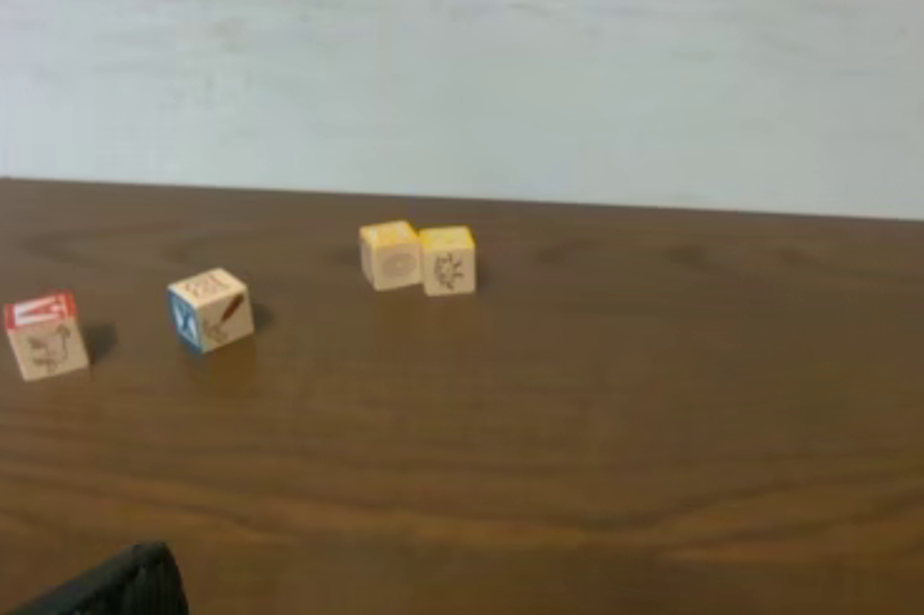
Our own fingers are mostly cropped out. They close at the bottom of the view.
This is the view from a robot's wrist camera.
Along the tool axis, the animal block at <212, 312> sits beyond the tool tip by 30.1 cm.
The side offset from the fingertips to the bee block at <38, 322> works out to 25.5 cm left.
Measured along the approach axis, the fingertips are short of the bee block at <38, 322> by 27.4 cm.
